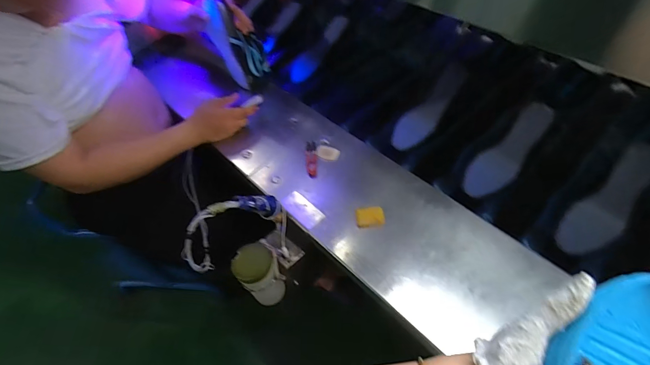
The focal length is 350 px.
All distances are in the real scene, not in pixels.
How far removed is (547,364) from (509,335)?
3.7 centimetres

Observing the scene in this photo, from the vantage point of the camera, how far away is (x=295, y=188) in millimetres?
717

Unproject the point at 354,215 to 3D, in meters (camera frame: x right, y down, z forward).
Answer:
(0.056, 0.062, 0.661)

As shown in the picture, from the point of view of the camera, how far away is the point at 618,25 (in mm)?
684

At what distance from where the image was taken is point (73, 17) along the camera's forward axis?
676 mm

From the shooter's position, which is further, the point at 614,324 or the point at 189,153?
the point at 189,153

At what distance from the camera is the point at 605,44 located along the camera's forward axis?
71.1cm

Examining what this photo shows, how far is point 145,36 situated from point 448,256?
1.279 metres

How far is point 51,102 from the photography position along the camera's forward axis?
2.095 feet

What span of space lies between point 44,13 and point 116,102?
20.9cm

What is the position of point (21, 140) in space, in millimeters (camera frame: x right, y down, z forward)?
(-537, -74, 615)

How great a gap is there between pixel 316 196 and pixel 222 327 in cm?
81.3

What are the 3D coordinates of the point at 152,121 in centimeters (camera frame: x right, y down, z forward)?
(-42.9, -15.1, 86.5)

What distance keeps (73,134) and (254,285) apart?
472 mm

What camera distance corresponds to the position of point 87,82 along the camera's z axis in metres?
0.714

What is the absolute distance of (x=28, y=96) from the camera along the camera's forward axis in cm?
60.7

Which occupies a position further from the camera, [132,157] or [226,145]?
[226,145]

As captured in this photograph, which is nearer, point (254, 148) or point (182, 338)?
point (254, 148)

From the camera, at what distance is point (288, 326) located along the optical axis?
3.923ft

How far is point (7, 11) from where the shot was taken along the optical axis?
0.593m

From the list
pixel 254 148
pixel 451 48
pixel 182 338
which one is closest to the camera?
pixel 254 148

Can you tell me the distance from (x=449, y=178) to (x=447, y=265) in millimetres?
227

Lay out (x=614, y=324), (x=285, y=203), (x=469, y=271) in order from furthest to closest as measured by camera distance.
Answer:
(x=285, y=203)
(x=469, y=271)
(x=614, y=324)
